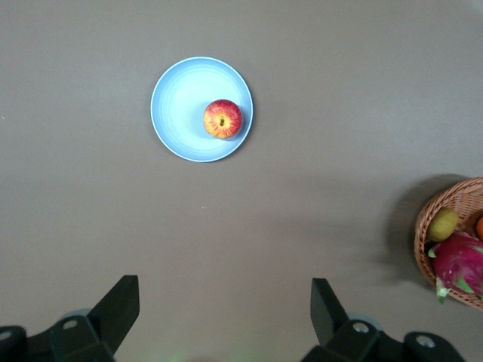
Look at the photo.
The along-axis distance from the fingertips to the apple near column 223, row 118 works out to 374 millimetres.
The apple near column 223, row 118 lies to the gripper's left.
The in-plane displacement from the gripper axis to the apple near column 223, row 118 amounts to 26 millimetres left and 147 millimetres up.
